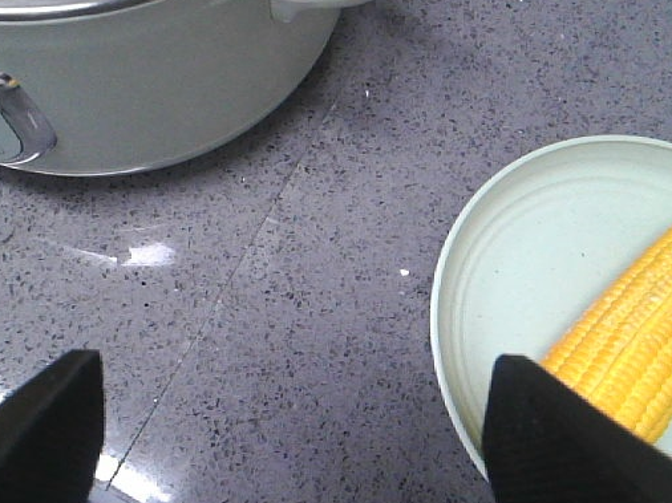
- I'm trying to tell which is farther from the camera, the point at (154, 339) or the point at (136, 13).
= point at (154, 339)
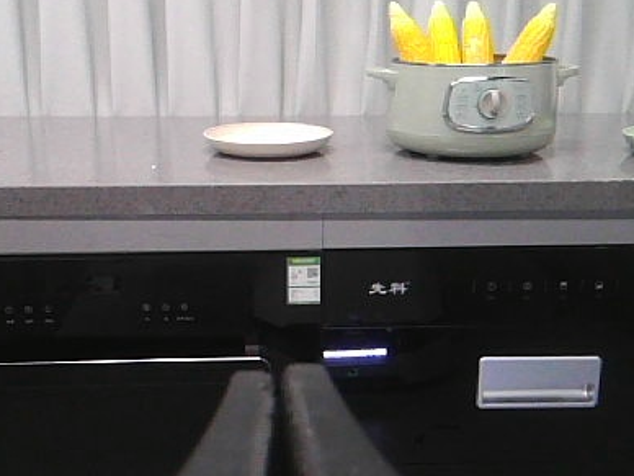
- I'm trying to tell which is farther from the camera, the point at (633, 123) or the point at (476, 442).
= point at (633, 123)
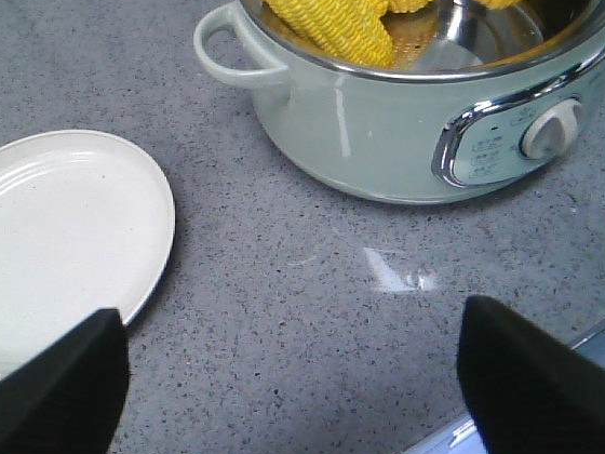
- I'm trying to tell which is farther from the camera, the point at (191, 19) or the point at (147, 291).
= point at (191, 19)
